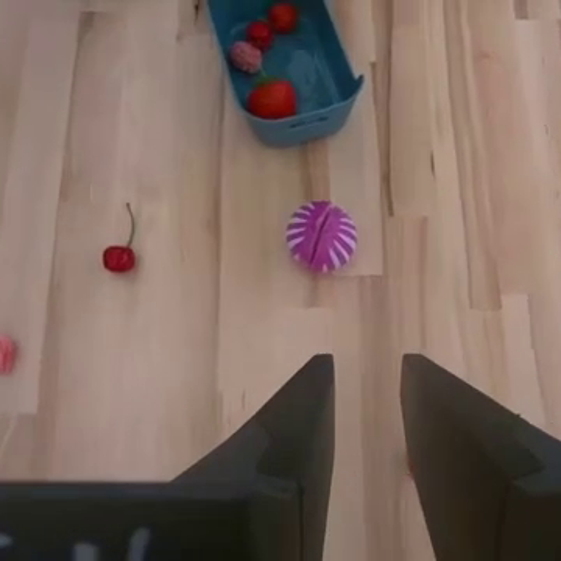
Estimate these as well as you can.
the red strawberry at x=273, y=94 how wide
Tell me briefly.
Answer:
About 4.0 centimetres.
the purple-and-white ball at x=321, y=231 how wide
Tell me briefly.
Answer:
About 5.3 centimetres.
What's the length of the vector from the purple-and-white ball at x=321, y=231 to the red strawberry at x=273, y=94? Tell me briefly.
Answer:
It's about 12.9 centimetres.
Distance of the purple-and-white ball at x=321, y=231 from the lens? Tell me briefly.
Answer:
Roughly 38.8 centimetres.
